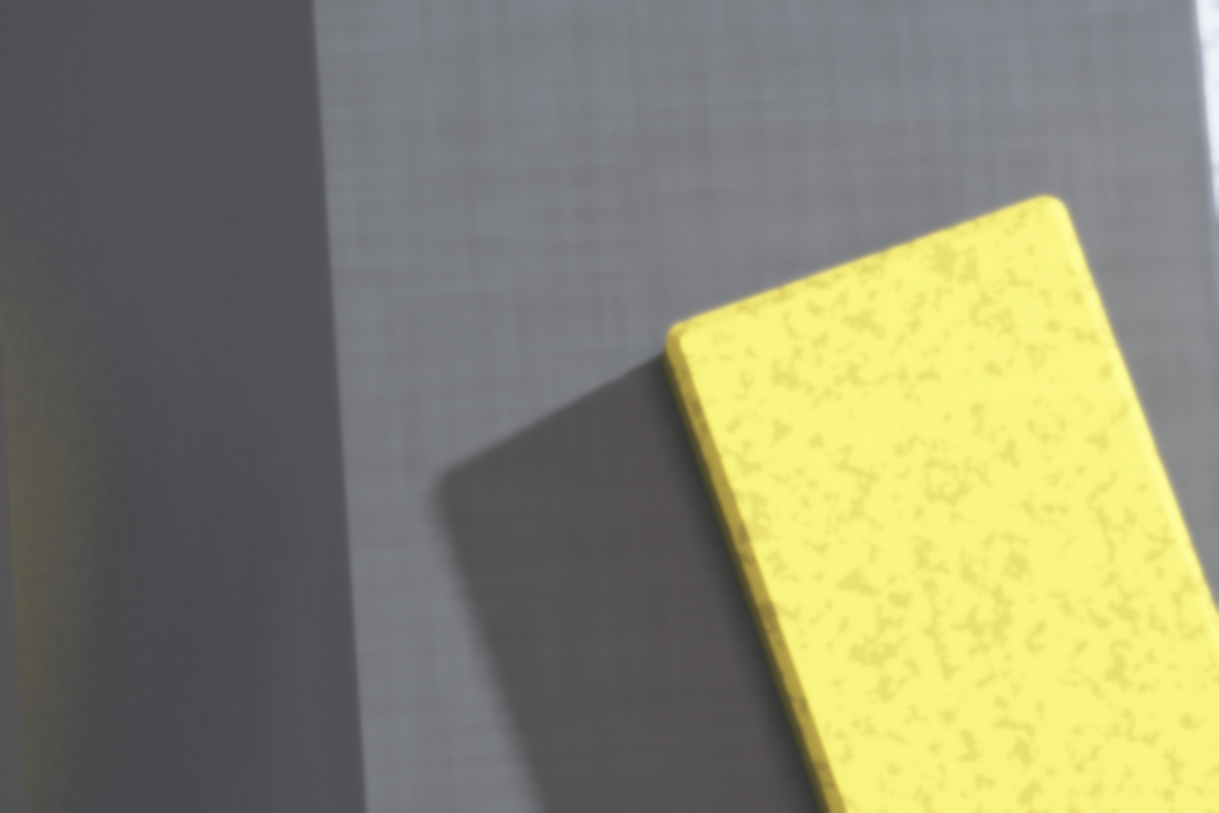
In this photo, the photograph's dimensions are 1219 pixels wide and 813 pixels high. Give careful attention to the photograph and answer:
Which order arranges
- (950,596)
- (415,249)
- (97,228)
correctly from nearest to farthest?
(97,228) → (950,596) → (415,249)

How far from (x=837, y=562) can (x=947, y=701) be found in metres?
0.024

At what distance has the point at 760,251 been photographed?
30.3 centimetres

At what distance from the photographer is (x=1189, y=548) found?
27.1 cm

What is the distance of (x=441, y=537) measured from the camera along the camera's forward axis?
0.982 feet

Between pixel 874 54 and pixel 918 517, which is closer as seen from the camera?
pixel 918 517

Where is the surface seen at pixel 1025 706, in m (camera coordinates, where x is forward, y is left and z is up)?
(0.268, -0.056, -0.040)

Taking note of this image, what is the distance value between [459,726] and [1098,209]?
0.124m

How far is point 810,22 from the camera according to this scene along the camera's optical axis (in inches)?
12.04

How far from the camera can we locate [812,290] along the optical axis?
0.272 meters

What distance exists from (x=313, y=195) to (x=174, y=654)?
12.6 cm

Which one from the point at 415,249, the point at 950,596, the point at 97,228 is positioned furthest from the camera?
the point at 415,249

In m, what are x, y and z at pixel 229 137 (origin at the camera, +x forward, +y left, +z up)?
(0.223, 0.042, 0.030)

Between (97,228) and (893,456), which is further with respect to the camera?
(893,456)

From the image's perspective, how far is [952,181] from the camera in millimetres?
304

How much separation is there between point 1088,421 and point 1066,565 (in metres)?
0.020

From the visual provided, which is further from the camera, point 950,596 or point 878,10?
point 878,10

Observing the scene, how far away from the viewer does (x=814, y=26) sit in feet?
1.003

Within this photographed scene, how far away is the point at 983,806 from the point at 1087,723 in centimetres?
1.8

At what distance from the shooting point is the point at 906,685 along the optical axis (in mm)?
268

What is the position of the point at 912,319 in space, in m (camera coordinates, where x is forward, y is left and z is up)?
(0.272, -0.041, 0.012)

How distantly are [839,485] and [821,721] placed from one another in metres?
0.032

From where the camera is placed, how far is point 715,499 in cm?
28.0
